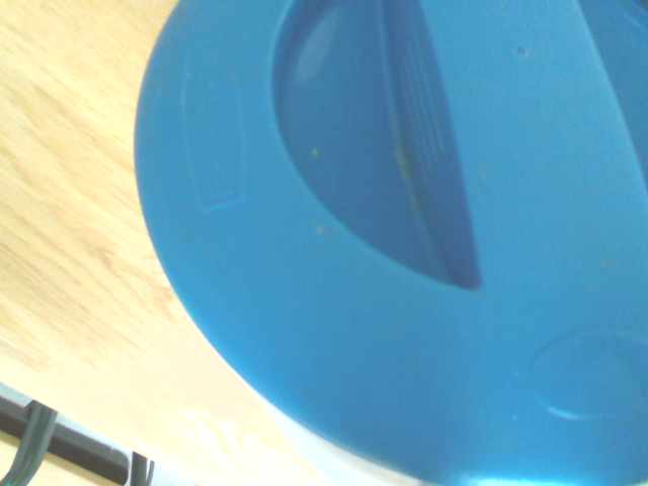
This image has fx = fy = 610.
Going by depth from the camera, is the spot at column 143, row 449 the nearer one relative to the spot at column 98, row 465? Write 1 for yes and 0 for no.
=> 1
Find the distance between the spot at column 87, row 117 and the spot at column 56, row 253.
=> 8.2 cm
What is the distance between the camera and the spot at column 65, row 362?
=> 38.1 cm
